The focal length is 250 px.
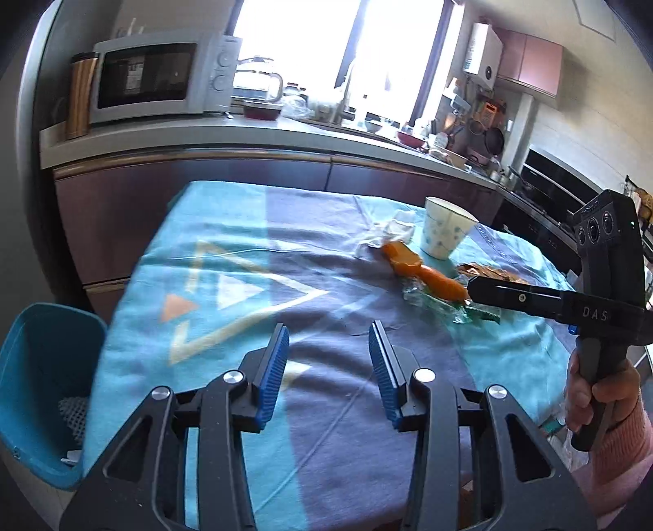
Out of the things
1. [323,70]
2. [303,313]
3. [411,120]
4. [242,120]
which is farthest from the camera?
[411,120]

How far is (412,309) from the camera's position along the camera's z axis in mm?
246

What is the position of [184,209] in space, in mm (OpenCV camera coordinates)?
(-189, -73, 287)

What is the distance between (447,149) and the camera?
5.292 ft

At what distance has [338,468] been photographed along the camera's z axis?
11.1cm

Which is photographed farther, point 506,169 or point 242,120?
point 506,169

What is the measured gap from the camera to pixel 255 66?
703 mm

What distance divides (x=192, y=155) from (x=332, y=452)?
55.8 centimetres

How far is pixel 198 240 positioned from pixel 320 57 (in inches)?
51.87

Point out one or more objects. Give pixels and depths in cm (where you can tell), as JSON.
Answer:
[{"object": "blue-clothed table", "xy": [253, 253], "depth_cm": 25.0}, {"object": "blue bin", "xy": [37, 384]}, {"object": "microwave", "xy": [155, 78]}, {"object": "white dotted paper cup", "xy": [445, 233], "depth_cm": 33.8}, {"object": "clear green-printed wrapper", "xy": [469, 315]}, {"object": "counter", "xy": [212, 135], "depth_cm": 44.4}]

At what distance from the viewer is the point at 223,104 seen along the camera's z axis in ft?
1.876

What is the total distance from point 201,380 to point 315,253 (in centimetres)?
17.8

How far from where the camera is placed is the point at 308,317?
20.3 cm

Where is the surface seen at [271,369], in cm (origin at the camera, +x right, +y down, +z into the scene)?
(-2.1, 3.9, 8.5)

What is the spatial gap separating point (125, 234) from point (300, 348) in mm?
544

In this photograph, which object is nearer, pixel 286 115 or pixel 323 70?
pixel 286 115

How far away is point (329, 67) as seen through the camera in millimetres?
1056

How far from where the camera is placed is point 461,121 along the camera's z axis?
151.2 cm
